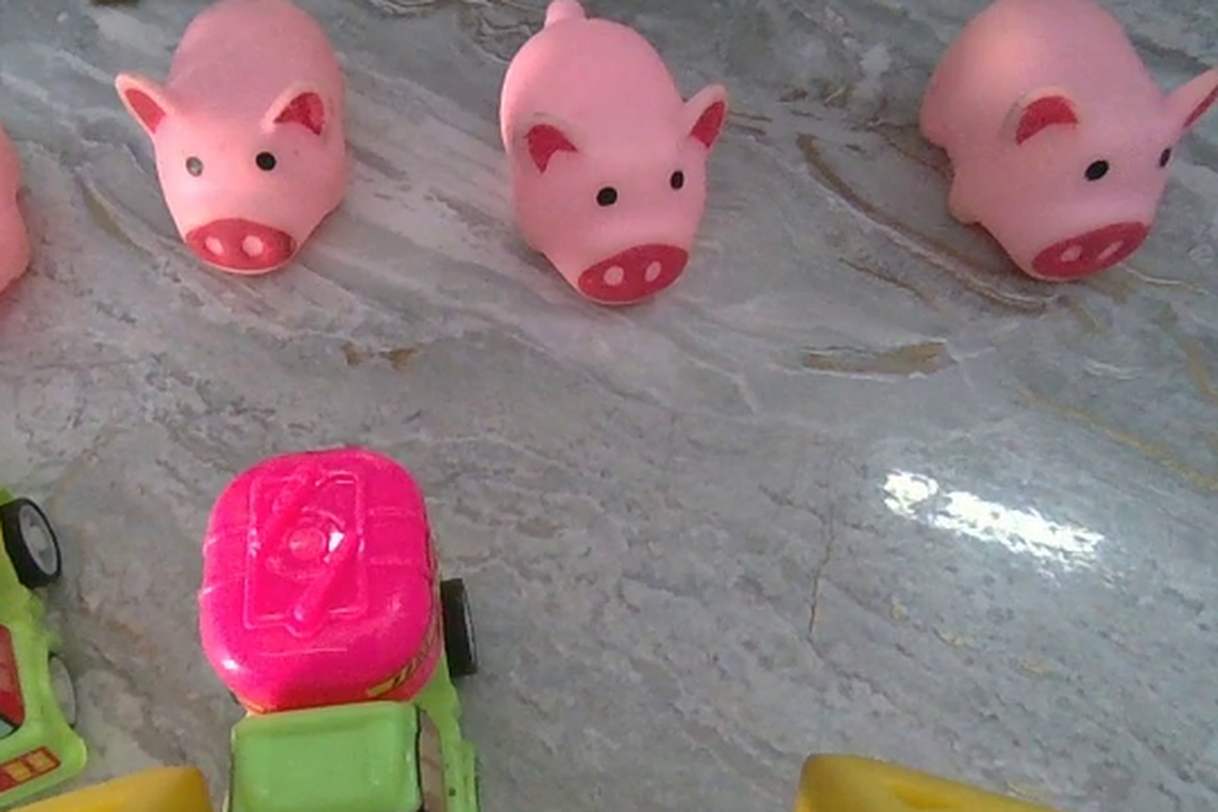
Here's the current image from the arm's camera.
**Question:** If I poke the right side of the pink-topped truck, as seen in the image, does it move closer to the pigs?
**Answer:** no

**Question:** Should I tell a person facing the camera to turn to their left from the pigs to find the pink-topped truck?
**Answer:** no

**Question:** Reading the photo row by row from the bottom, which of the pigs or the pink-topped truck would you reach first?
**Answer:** the pink-topped truck

